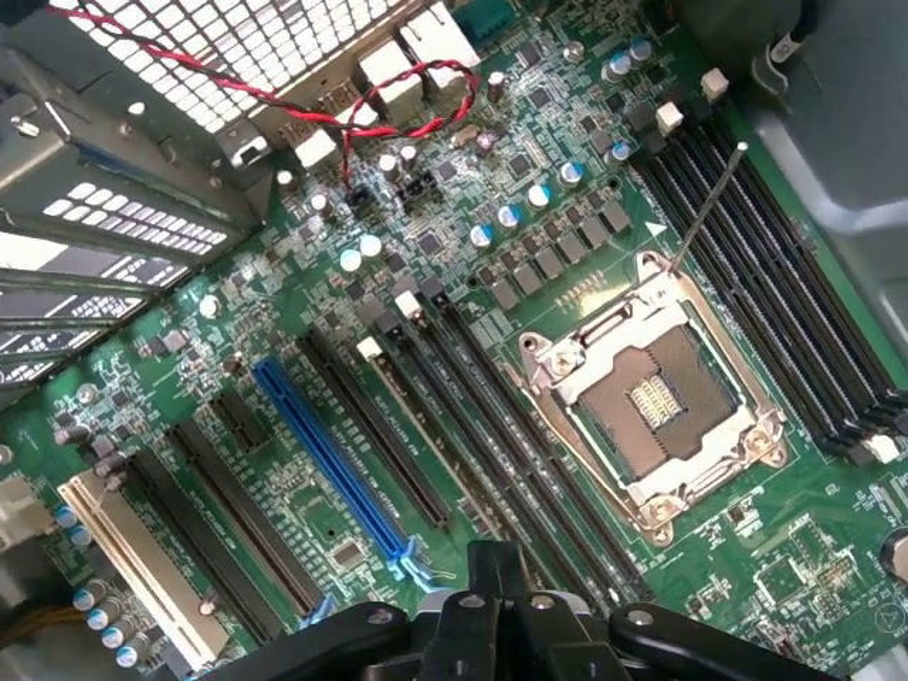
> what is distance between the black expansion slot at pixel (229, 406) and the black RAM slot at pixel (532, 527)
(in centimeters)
~12.4 centimeters.
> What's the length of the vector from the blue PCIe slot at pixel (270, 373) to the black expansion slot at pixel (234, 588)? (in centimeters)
~8.7 centimeters.
